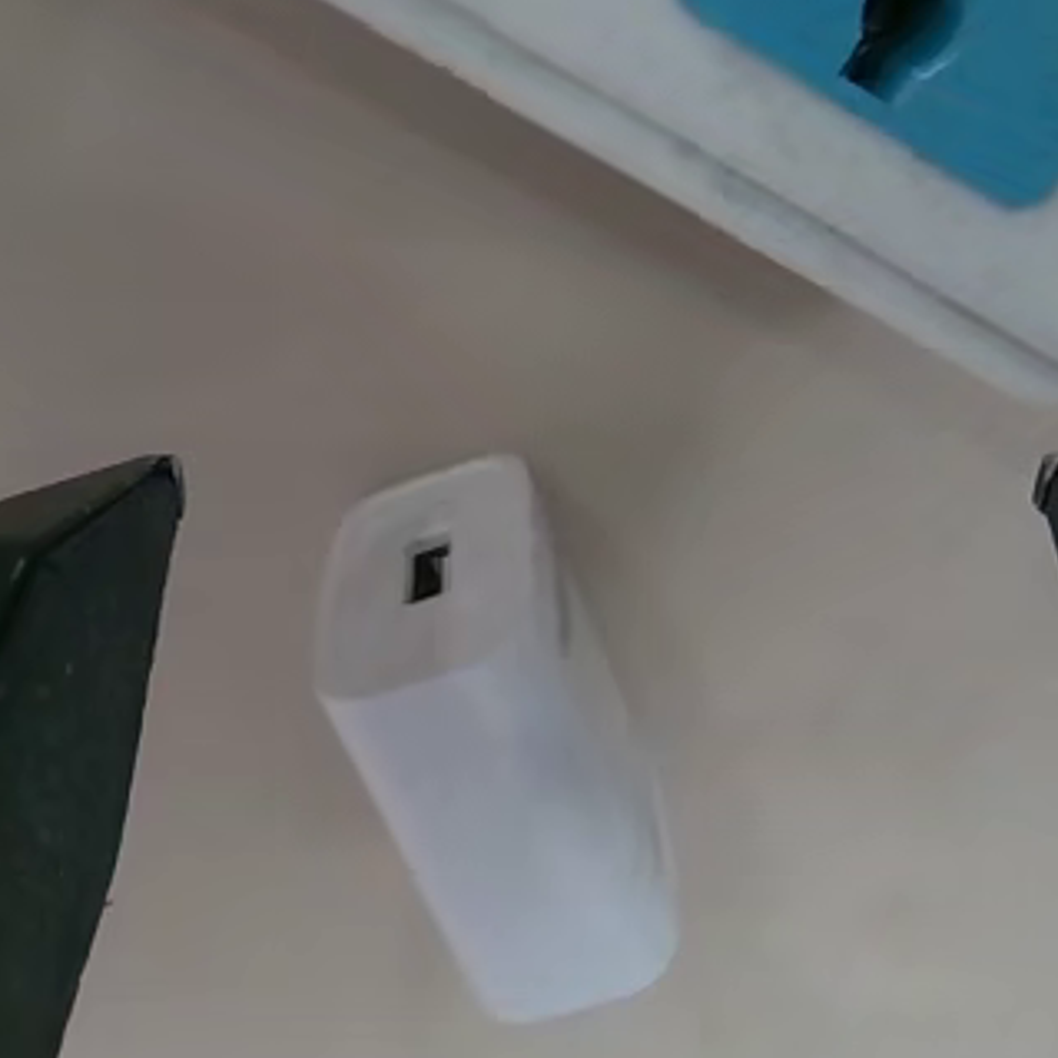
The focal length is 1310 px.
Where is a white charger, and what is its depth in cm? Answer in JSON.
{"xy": [495, 741], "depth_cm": 11.6}
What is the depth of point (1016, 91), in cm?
10.1
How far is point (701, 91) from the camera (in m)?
0.10
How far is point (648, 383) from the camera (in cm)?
13.5
